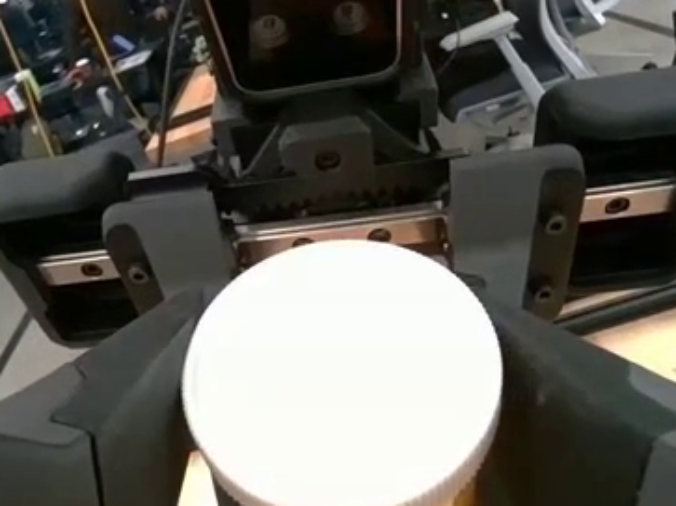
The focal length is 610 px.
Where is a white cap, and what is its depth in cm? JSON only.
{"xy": [341, 372], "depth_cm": 8.3}
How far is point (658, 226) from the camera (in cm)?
16.5
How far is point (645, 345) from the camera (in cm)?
58.6
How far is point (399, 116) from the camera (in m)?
0.155
